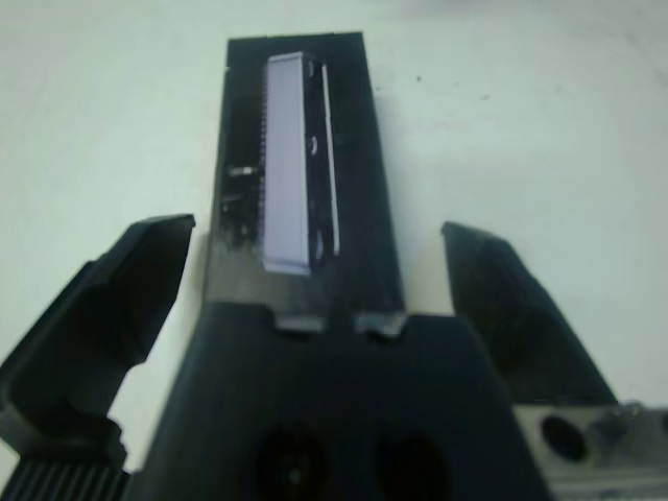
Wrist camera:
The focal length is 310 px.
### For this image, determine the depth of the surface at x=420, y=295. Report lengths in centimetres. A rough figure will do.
about 11 centimetres

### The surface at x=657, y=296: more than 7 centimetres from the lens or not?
yes

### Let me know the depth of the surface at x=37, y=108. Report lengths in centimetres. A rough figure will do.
about 16 centimetres

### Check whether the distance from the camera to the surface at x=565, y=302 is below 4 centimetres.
no

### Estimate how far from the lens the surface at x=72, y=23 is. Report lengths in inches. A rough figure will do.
about 7 inches

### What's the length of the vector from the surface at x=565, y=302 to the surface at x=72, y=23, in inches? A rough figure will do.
about 12 inches

